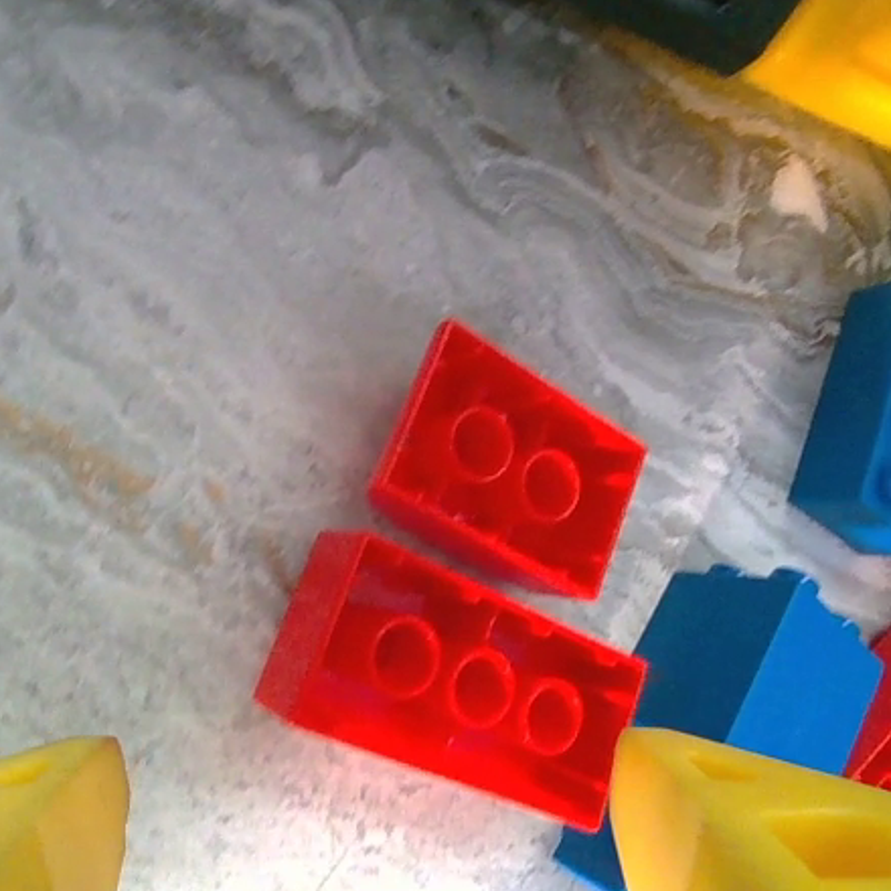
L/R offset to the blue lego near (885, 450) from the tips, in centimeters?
Measured sideways from the fingers, the position of the blue lego near (885, 450) is 12.3 centimeters right.
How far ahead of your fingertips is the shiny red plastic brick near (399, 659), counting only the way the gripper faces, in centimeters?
The gripper's remaining advance to be level with the shiny red plastic brick near (399, 659) is 3.8 centimeters.
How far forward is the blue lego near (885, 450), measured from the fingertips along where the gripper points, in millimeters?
Counting only the direction the gripper points, the blue lego near (885, 450) is ahead of the jaw tips by 103 millimeters.
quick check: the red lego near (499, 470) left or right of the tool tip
With the gripper as reference, the red lego near (499, 470) sits to the right.
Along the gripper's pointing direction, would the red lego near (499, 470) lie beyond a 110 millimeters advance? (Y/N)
N
